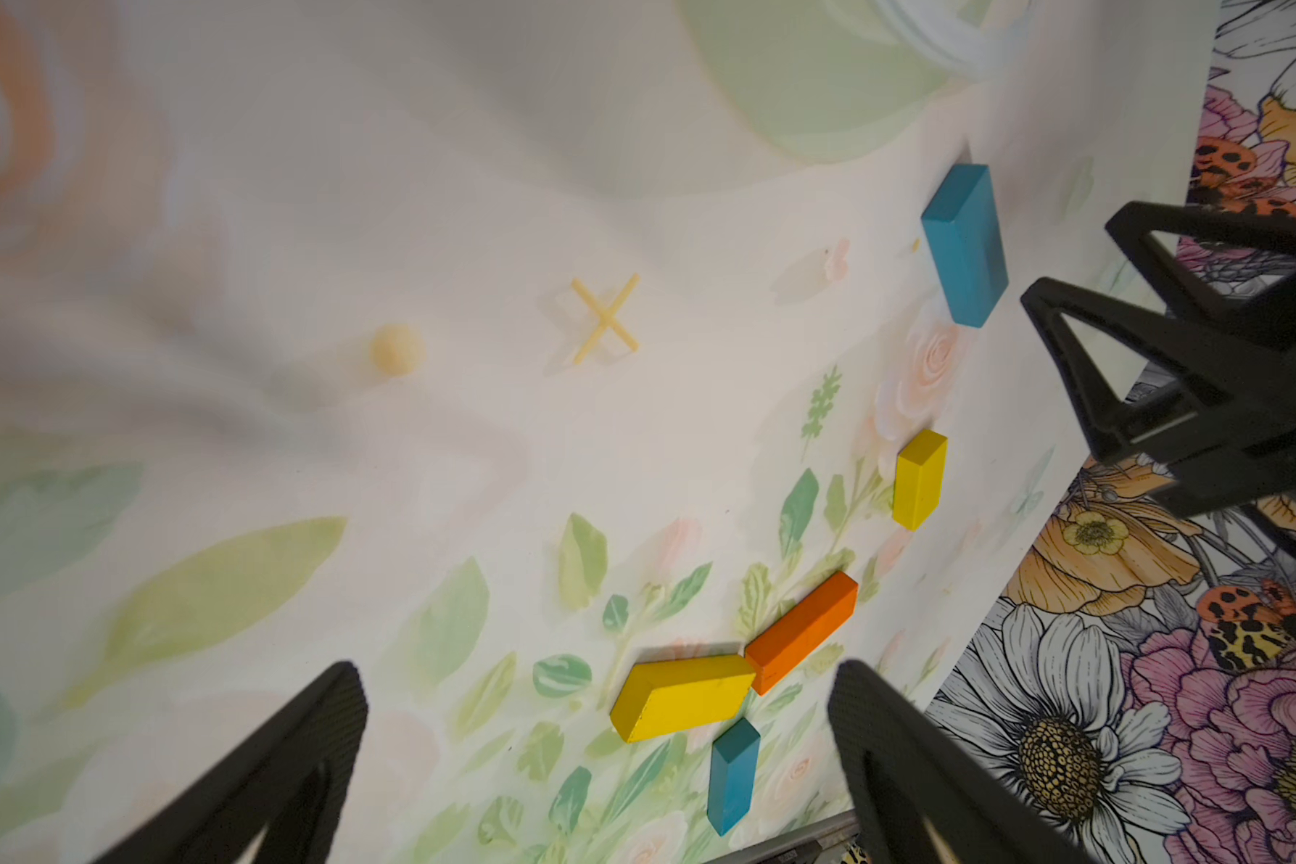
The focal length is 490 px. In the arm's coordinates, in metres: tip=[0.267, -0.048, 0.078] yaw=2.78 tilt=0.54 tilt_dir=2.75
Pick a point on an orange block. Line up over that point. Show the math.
Orange block: pixel (795, 635)
Spot straight below the gripper: (485, 491)
Offset right in the picture ≈ 0.166 m
Offset up in the picture ≈ -0.153 m
Picture right, in the arm's axes = (cos(yaw), sin(yaw)) = (cos(2.78), sin(2.78)) = (-0.935, 0.354)
Picture up, in the arm's axes = (-sin(yaw), cos(yaw)) = (-0.354, -0.935)
Move = offset right × picture right + offset up × picture up = 0.166 × (-0.935, 0.354) + (-0.153) × (-0.354, -0.935) = (-0.101, 0.202) m
Target = tip + move = (0.267, -0.048) + (-0.101, 0.202) = (0.166, 0.154) m
Length of the move = √((-0.101)² + 0.202²) = 0.226 m
Lined up before moving (within 0.02 m)? 0.226 ≥ 0.02, so no
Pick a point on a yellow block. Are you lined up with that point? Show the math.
Yellow block: pixel (684, 693)
Spot straight below the gripper: (485, 491)
Offset right in the picture ≈ 0.078 m
Offset up in the picture ≈ -0.133 m
Picture right, in the arm's axes = (cos(yaw), sin(yaw)) = (cos(2.78), sin(2.78)) = (-0.935, 0.354)
Picture up, in the arm's axes = (-sin(yaw), cos(yaw)) = (-0.354, -0.935)
Move = offset right × picture right + offset up × picture up = 0.078 × (-0.935, 0.354) + (-0.133) × (-0.354, -0.935) = (-0.026, 0.152) m
Target = tip + move = (0.267, -0.048) + (-0.026, 0.152) = (0.241, 0.104) m
Length of the move = √((-0.026)² + 0.152²) = 0.154 m
Lined up (within 0.02 m)? 0.154 ≥ 0.02, so no
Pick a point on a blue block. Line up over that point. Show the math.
Blue block: pixel (959, 218)
Spot straight below the gripper: (485, 491)
Offset right in the picture ≈ 0.229 m
Offset up in the picture ≈ 0.059 m
Picture right, in the arm's axes = (cos(yaw), sin(yaw)) = (cos(2.78), sin(2.78)) = (-0.935, 0.354)
Picture up, in the arm's axes = (-sin(yaw), cos(yaw)) = (-0.354, -0.935)
Move = offset right × picture right + offset up × picture up = 0.229 × (-0.935, 0.354) + 0.059 × (-0.354, -0.935) = (-0.235, 0.026) m
Target = tip + move = (0.267, -0.048) + (-0.235, 0.026) = (0.032, -0.022) m
Length of the move = √((-0.235)² + 0.026²) = 0.236 m
Lined up before moving (within 0.02 m)? 0.236 ≥ 0.02, so no
